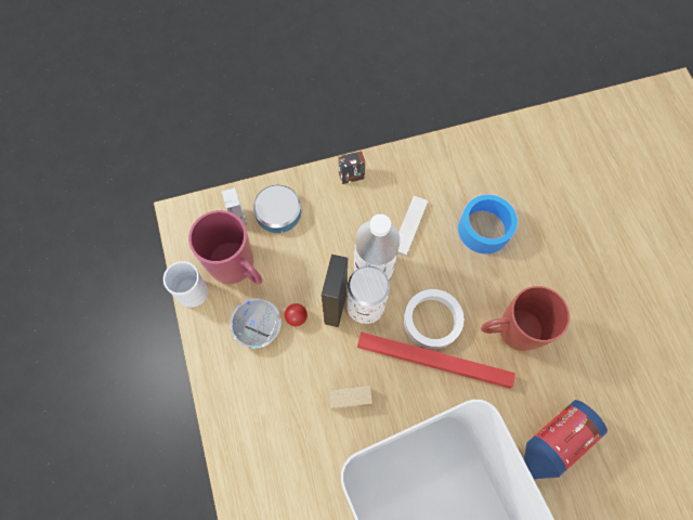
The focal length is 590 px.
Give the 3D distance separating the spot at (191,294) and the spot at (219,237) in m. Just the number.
0.125
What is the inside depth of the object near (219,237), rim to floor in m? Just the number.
0.119
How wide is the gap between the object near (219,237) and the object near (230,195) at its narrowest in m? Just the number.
0.021
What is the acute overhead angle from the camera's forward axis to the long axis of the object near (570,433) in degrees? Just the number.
51
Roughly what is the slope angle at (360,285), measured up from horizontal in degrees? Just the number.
0
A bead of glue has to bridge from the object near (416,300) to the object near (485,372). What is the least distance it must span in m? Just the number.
0.006
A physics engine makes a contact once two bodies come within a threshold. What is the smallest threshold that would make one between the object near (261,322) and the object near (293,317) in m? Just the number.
0.007
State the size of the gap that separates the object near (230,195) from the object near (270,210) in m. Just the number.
0.019
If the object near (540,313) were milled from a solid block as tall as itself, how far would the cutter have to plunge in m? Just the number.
0.106
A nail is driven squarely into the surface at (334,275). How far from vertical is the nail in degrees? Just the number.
0
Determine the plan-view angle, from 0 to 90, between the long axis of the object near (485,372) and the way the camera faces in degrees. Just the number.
76
